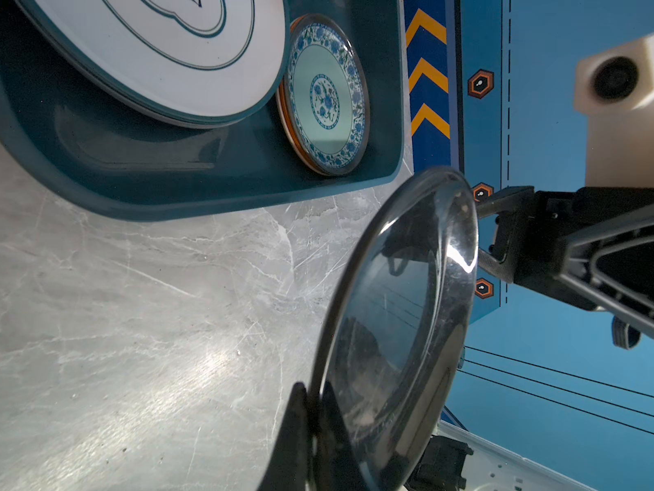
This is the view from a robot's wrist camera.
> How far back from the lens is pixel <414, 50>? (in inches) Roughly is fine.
23 inches.
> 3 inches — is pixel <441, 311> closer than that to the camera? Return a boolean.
False
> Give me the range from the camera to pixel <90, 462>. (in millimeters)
176 millimeters.
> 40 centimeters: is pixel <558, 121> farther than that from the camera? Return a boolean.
True
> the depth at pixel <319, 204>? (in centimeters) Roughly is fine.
34 centimeters.
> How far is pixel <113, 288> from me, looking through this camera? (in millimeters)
180 millimeters.
